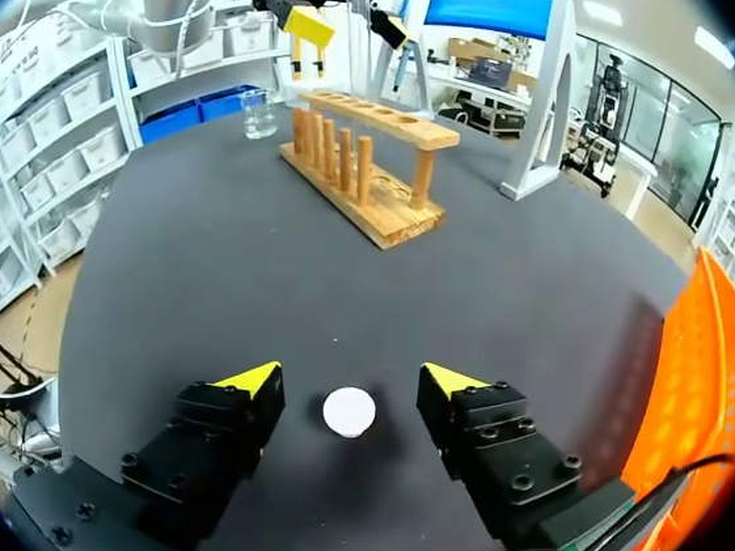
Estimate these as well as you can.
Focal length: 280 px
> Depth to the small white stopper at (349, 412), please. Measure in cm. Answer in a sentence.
The small white stopper at (349, 412) is at a depth of 10.5 cm.
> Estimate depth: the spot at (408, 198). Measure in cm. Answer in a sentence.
The range from the camera to the spot at (408, 198) is 24.2 cm.
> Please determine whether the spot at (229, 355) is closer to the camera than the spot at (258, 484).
no
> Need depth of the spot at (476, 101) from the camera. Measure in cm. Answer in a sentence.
The estimated depth of the spot at (476, 101) from the camera is 271.8 cm.
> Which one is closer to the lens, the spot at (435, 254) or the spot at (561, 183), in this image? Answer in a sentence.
Of the spot at (435, 254) and the spot at (561, 183), the lower depth value goes to the spot at (435, 254).
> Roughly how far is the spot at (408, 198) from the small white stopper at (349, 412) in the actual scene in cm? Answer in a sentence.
From the spot at (408, 198) to the small white stopper at (349, 412) it is 19.2 cm.
